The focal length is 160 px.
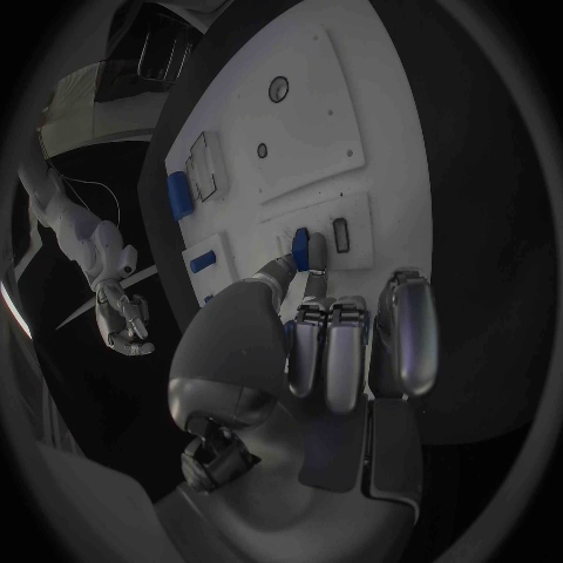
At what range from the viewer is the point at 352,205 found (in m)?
0.114

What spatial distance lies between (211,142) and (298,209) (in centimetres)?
13.4

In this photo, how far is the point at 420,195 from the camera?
0.088 m

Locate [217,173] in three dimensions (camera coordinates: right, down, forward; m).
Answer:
(-0.080, -0.105, 0.167)

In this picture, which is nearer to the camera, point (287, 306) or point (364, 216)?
point (364, 216)

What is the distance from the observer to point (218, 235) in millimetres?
204

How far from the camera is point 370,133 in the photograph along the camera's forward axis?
0.092m

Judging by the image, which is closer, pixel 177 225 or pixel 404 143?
pixel 404 143

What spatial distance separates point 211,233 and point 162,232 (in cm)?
27.2

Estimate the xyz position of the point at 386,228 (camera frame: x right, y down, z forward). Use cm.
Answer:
(8.3, -3.5, 11.1)

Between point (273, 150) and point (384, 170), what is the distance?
0.097 metres

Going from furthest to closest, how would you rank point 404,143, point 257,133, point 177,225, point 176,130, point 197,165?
point 177,225 > point 176,130 > point 197,165 > point 257,133 > point 404,143

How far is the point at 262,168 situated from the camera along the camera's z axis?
142mm

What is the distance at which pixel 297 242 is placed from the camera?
133mm

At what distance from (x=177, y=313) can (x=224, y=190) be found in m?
0.478

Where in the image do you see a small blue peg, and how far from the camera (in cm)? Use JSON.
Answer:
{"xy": [300, 246], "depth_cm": 12.9}

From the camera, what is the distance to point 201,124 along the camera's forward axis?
0.169 m

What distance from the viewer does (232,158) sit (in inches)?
6.50
